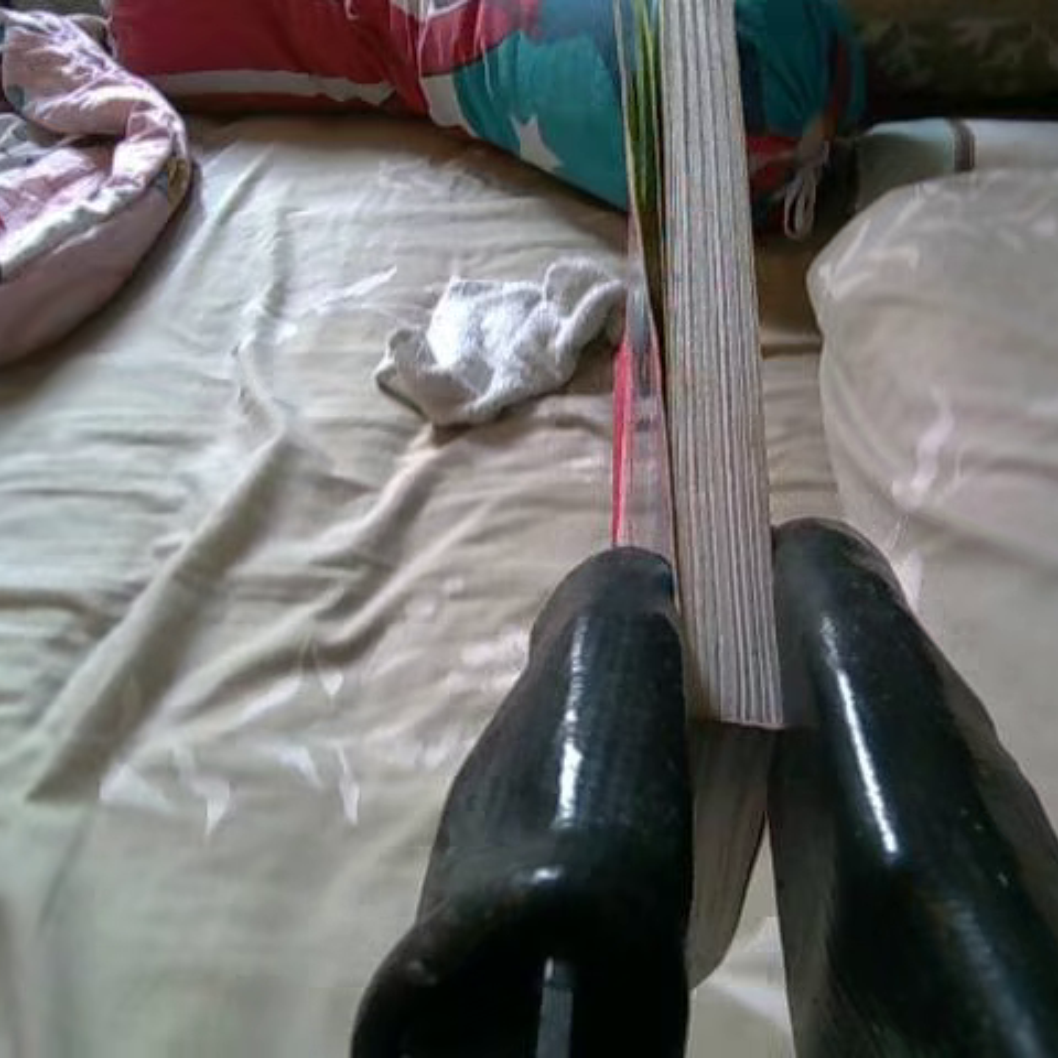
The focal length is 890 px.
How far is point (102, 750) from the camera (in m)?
0.395
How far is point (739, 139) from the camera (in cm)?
10.5
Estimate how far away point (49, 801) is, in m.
0.378
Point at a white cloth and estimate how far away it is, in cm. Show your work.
Position in the image: (497, 342)
Edges: (417, 411), (589, 259)
Apparent span = √((589 - 417)² + (411 - 259)²) = 230 px
Physical span ≈ 16.1 cm
Distance = focal length · physical span / apparent span = 890 · 16.1 / 230 = 62.3 cm
